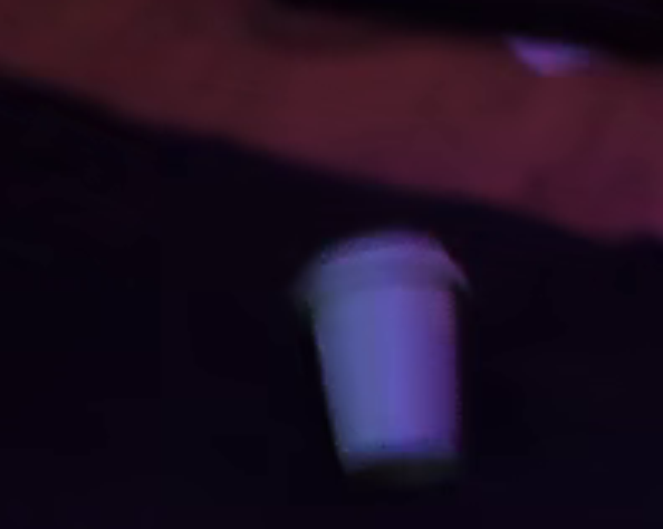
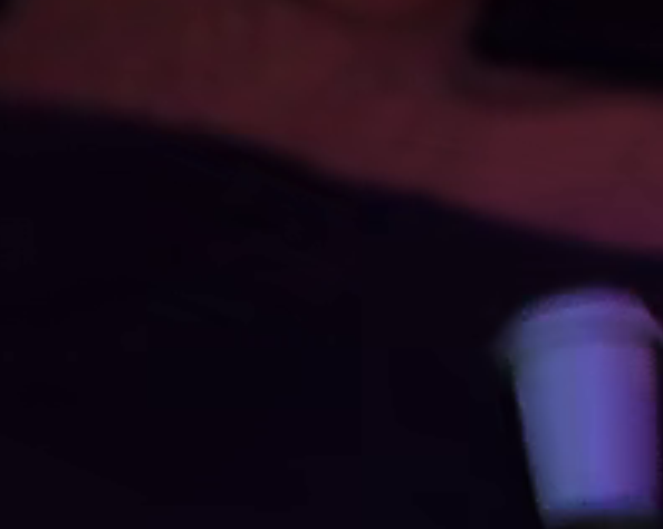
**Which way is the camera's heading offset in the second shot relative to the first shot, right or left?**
Left.

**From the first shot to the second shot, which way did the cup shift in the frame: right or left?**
Right.

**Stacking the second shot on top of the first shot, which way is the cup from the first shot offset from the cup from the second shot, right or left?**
Left.

